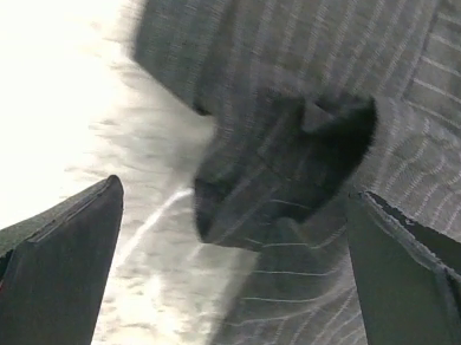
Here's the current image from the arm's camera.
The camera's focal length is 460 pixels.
Straight-line range from the fingertips to the shirt at pixel <442, 28>: 14.3 cm.
